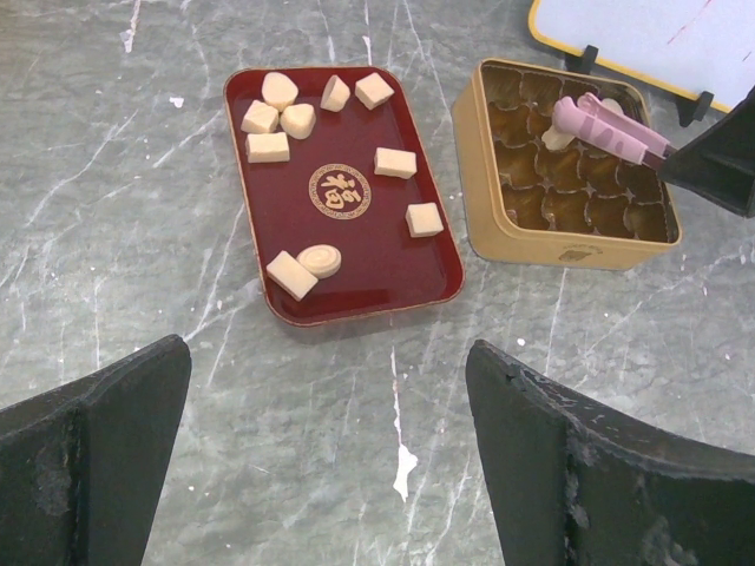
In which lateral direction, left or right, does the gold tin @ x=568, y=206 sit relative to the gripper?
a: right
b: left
a
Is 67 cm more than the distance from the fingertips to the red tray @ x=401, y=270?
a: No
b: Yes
b
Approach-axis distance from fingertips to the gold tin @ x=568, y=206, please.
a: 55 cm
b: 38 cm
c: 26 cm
c
